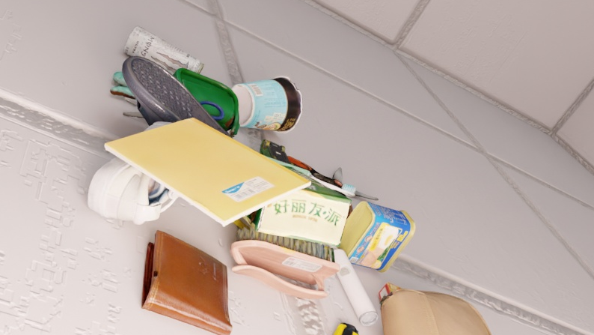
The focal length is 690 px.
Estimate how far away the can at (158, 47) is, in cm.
129.8
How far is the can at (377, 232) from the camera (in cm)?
105.0
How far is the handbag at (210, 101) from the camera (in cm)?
118.8
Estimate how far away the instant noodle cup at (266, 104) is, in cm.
130.7
